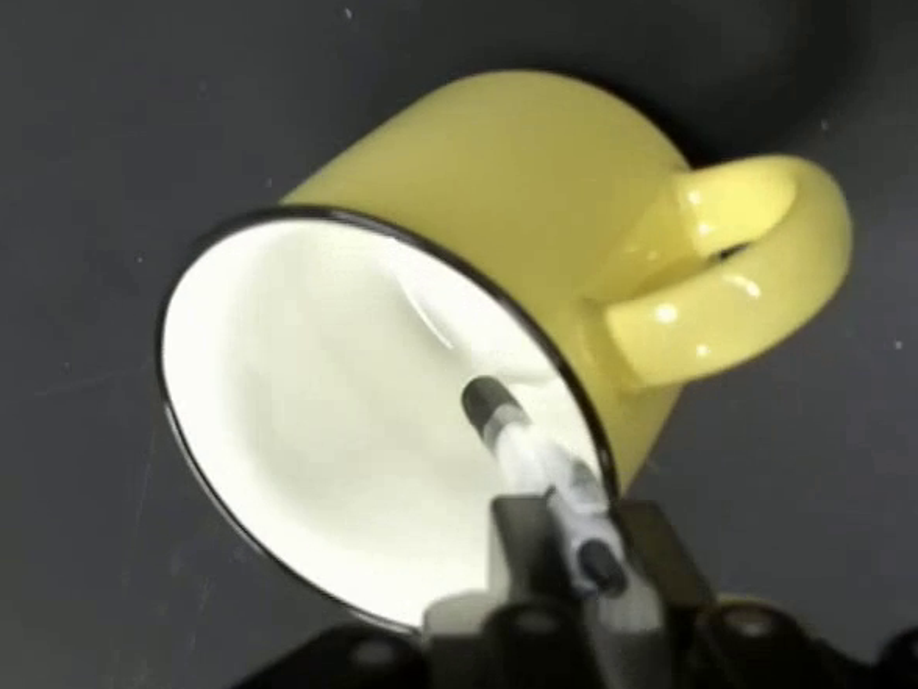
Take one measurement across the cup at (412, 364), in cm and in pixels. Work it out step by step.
Physical span: about 11.2 cm
Endpoints: (214, 498), (704, 169)
Span in pixels = sqrt((704 - 214)^2 + (498 - 169)^2) = 590 px
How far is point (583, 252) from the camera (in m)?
0.18
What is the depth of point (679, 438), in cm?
28.4
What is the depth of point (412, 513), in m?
0.24
